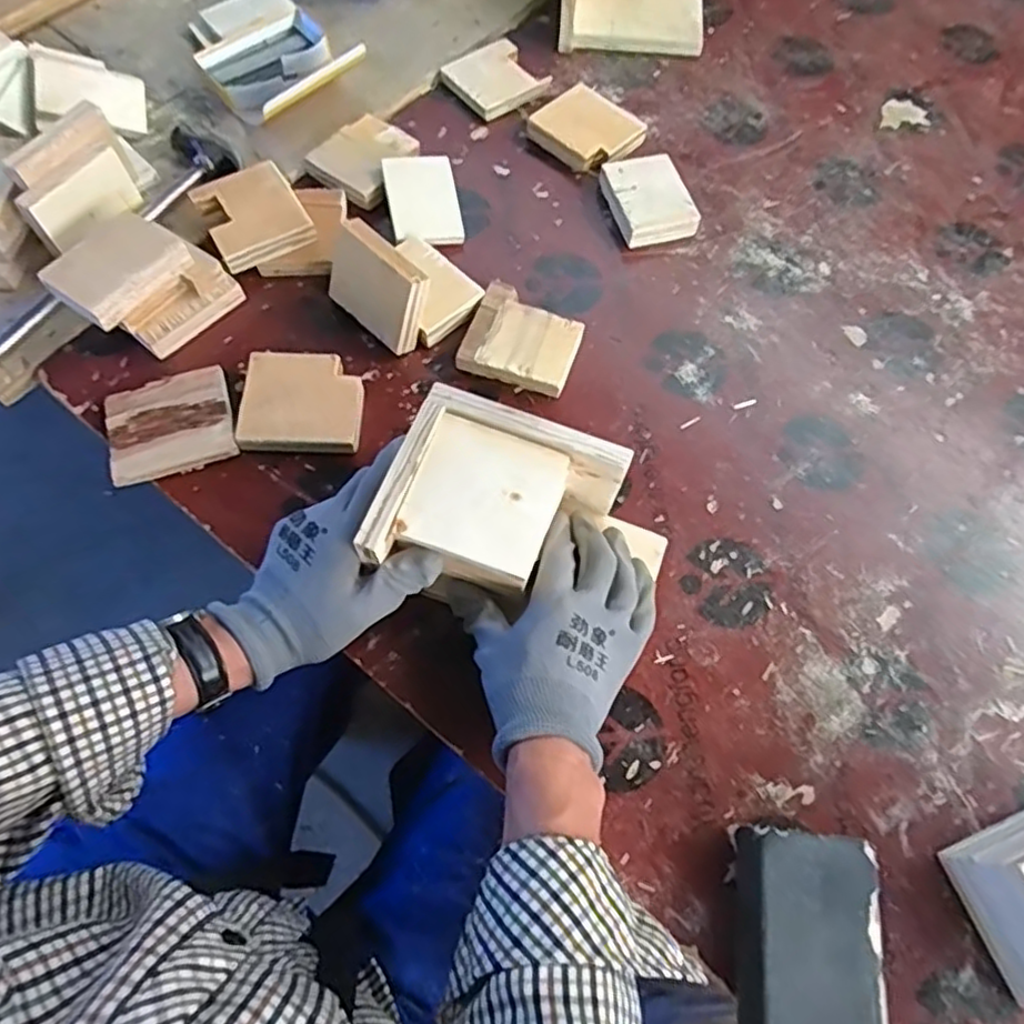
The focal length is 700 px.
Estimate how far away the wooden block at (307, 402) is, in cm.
56.5
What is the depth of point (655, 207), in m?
0.654
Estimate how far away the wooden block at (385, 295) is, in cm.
58.1
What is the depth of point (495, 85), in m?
0.735
